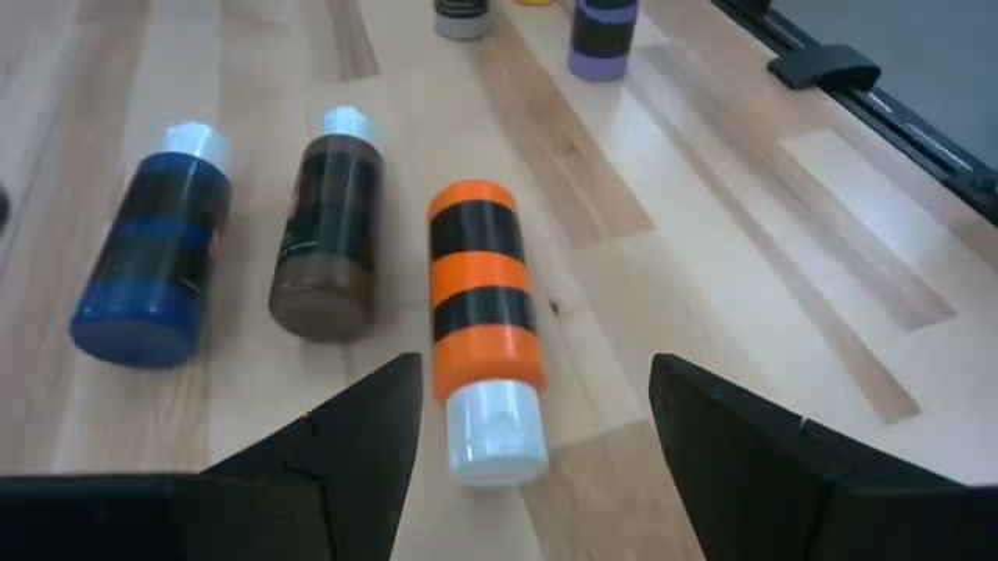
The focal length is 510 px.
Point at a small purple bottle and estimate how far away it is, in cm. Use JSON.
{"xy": [602, 39], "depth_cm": 26.0}
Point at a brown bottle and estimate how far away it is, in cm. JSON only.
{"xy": [328, 257], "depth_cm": 15.8}
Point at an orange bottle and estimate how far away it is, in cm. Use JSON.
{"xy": [484, 320], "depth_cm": 14.6}
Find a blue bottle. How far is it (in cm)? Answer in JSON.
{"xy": [156, 273], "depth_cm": 15.7}
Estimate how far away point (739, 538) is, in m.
0.076
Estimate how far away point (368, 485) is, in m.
0.070
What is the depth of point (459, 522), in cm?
14.2
